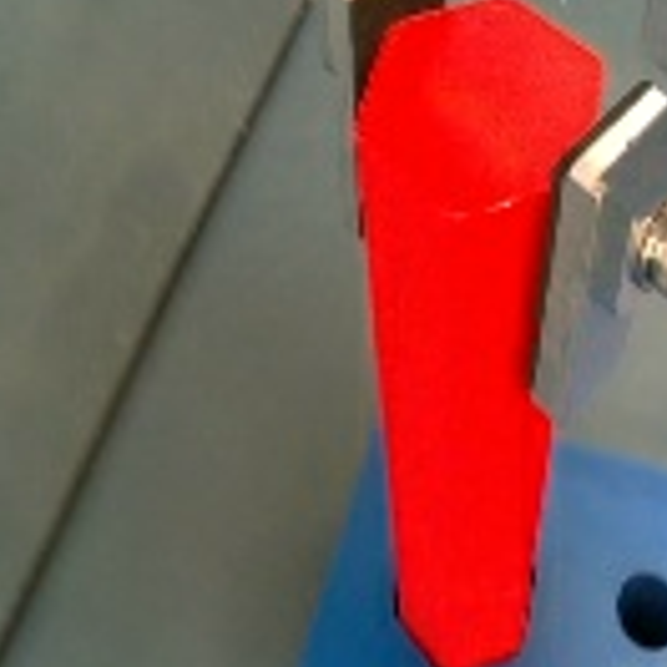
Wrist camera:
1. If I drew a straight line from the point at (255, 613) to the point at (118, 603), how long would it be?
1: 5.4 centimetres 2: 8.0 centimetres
1
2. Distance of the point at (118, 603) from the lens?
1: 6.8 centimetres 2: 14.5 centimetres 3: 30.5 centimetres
3
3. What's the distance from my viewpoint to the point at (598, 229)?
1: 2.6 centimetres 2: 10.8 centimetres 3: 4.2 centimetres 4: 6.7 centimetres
2
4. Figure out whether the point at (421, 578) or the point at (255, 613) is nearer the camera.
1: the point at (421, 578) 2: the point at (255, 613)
1
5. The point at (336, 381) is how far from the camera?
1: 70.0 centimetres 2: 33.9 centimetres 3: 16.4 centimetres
2
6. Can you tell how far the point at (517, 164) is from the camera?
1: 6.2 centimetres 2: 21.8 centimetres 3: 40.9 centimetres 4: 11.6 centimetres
4
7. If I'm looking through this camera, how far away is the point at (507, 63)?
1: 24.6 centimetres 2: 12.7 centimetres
2
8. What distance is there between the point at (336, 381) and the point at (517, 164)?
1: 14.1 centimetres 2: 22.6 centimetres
2
